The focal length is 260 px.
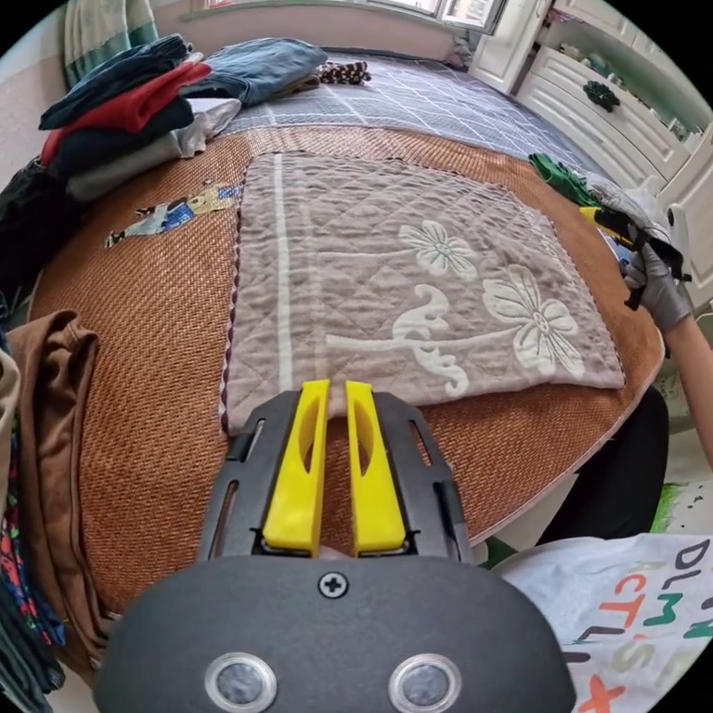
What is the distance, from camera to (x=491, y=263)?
0.430 metres

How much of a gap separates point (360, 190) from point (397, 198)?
0.242ft

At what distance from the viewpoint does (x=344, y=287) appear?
0.350 metres

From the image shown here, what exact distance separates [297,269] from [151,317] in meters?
0.210

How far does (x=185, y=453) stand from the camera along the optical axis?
228mm

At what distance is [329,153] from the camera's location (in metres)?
0.508

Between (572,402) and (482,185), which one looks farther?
(482,185)

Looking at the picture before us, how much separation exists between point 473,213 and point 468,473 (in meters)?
0.530

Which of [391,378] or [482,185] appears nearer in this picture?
[391,378]

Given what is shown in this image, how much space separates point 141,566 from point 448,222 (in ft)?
2.363

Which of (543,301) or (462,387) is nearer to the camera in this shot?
(462,387)

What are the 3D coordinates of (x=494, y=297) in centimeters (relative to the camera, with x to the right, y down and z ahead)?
(22.6, -10.0, 39.6)

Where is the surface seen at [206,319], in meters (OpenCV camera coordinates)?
(-0.188, -0.050, 0.296)

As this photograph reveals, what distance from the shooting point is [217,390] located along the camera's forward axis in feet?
0.876

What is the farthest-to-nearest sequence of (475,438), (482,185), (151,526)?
(482,185)
(475,438)
(151,526)

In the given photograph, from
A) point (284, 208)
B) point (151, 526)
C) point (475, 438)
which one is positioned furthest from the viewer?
point (284, 208)

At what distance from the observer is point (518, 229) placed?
522 mm

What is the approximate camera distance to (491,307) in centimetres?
38.4

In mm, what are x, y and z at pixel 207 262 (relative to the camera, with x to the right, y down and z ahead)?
(-214, -143, 332)

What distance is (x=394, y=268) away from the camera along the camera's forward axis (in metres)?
0.376

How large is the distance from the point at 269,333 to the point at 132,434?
0.675 ft

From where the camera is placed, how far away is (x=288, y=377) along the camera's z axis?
11.25 inches

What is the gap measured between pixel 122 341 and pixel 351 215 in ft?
1.317
